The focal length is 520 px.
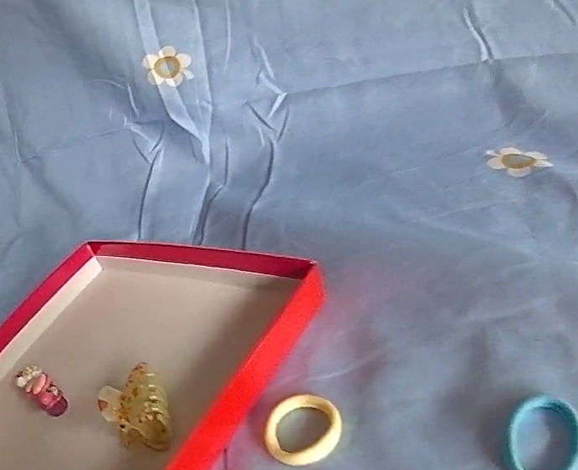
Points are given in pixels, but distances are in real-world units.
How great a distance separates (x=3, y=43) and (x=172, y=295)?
17.21 inches

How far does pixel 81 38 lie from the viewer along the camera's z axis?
501 millimetres

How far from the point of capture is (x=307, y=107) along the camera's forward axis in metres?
0.459

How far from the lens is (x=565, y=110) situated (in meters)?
0.353

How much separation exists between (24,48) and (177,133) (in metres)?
0.240

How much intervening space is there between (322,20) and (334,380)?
13.68 inches

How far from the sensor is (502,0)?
39.6 cm

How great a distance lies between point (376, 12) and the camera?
0.440 metres

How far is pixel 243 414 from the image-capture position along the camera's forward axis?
237mm

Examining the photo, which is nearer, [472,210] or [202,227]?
[472,210]

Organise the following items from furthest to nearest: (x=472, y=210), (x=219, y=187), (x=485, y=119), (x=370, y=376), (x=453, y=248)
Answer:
(x=219, y=187), (x=485, y=119), (x=472, y=210), (x=453, y=248), (x=370, y=376)

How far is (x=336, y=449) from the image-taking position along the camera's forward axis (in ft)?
0.684

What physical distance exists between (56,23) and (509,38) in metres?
0.450

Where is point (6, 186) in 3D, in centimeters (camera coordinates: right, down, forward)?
(-35.0, -8.1, 58.6)

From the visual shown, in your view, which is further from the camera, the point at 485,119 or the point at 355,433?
the point at 485,119

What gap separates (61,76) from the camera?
52.4 centimetres

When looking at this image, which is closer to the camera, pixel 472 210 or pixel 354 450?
pixel 354 450

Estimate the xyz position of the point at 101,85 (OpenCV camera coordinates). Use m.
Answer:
(-0.190, -0.169, 0.510)

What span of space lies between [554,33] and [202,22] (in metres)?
0.321

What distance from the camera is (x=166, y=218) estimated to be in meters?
0.464

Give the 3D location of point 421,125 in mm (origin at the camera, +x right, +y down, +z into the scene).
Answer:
(107, -94, 409)

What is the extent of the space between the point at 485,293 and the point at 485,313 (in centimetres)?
1.0

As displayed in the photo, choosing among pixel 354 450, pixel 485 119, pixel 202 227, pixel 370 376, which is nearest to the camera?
pixel 354 450
